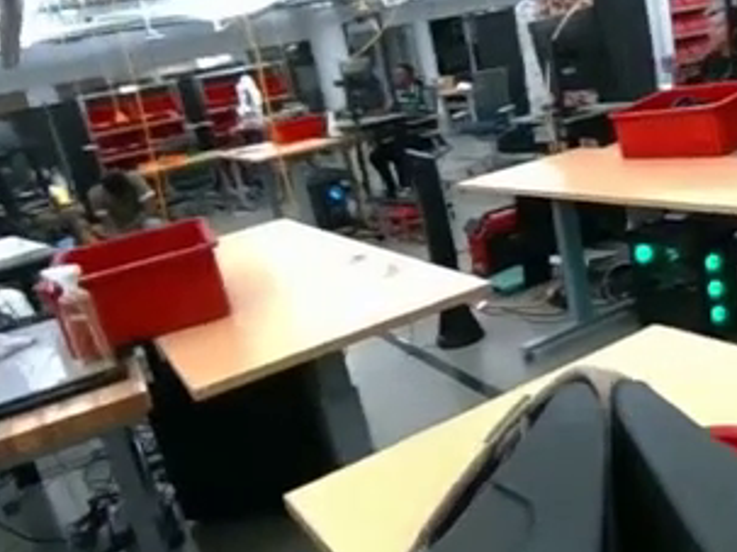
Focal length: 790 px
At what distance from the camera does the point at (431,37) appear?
approximately 5.72m
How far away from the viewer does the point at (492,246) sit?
approximately 4.64m
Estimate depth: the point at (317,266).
approximately 2.74m
